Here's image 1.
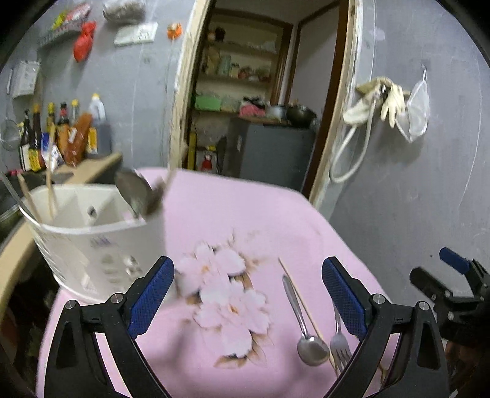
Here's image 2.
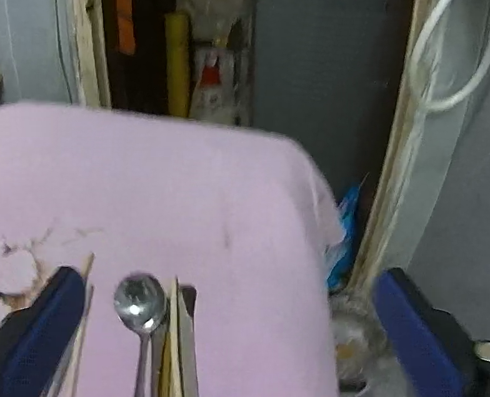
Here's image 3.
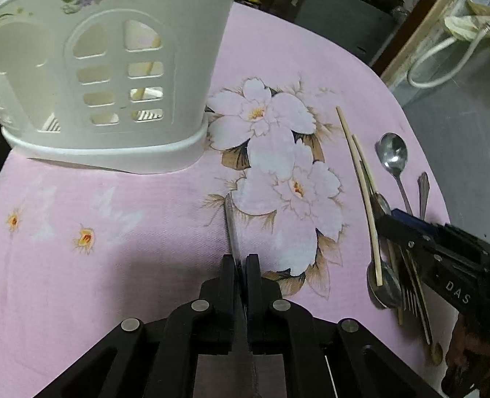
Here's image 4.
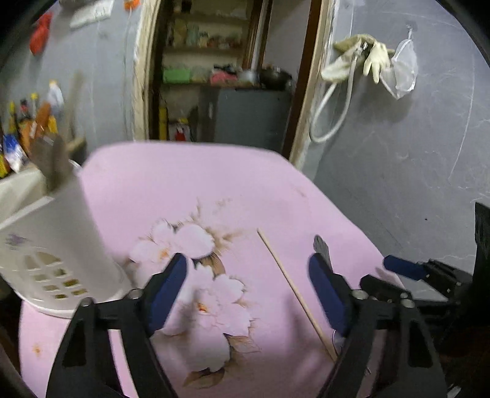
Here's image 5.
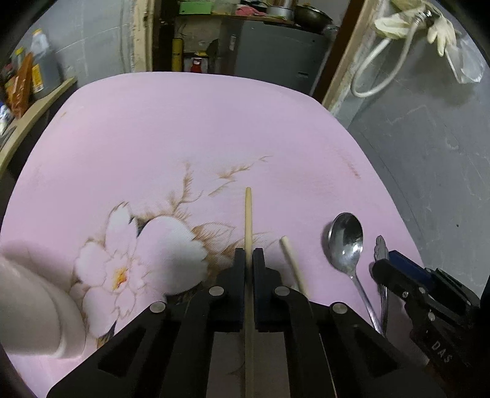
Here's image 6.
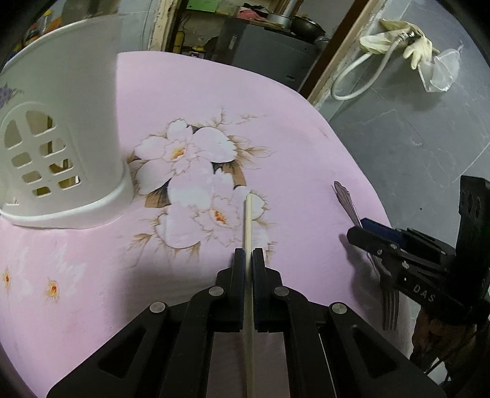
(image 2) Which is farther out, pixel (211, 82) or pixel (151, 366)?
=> pixel (211, 82)
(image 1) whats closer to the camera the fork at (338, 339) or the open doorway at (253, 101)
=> fork
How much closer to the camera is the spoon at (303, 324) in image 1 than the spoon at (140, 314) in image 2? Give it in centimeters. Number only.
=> 7.3
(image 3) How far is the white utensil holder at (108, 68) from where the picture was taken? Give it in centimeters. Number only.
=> 6.7
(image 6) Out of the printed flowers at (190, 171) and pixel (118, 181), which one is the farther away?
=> printed flowers at (190, 171)
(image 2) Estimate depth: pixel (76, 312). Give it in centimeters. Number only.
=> 9.8
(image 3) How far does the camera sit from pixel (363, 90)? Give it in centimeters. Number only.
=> 27.5
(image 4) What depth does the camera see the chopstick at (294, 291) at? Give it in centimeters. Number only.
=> 17.5
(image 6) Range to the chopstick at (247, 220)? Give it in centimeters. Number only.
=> 15.0
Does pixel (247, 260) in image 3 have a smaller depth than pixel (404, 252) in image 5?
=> yes
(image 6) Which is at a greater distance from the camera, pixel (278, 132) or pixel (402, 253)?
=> pixel (278, 132)
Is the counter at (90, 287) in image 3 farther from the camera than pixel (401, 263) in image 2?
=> no
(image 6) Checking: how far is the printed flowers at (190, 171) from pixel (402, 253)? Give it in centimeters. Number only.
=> 19.3
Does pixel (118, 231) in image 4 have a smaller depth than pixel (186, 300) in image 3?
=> no
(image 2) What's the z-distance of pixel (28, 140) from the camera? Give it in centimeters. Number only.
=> 45.5
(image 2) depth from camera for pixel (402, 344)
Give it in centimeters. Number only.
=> 9.3
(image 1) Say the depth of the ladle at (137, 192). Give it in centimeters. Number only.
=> 13.0
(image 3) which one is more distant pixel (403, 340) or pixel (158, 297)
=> pixel (403, 340)
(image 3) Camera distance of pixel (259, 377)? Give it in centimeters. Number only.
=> 9.8
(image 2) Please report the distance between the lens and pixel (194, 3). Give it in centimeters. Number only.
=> 180.1
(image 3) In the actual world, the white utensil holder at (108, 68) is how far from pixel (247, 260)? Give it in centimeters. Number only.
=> 11.0
